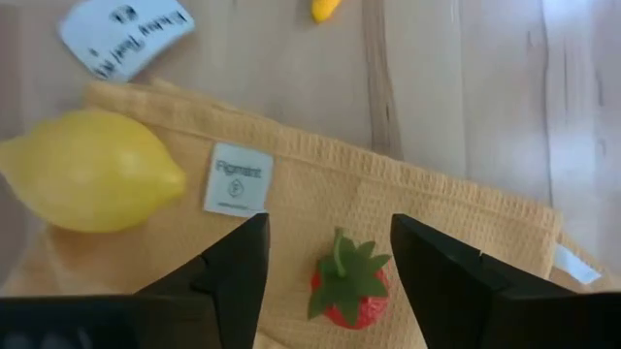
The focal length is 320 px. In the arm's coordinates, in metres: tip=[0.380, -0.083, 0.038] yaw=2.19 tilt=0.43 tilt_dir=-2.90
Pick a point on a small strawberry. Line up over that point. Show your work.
Small strawberry: at (349, 290)
Where the gripper would land: (317, 215)
Error right in the picture ≈ 0.012 m
Error up in the picture ≈ -0.030 m
Picture right, in the arm's axes = (cos(yaw), sin(yaw)) = (cos(2.19), sin(2.19)) = (-0.580, 0.814)
Picture up, in the arm's axes = (-sin(yaw), cos(yaw)) = (-0.814, -0.580)
Move = error right × picture right + error up × picture up = 0.012 × (-0.580, 0.814) + (-0.030) × (-0.814, -0.580) = (0.017, 0.027) m
New position = tip + move = (0.380, -0.083) + (0.017, 0.027) = (0.397, -0.056) m
Distance to move = √(0.017² + 0.027²) = 0.032 m
Lined up before the move (within 0.02 m)? 0.032 ≥ 0.02, so no
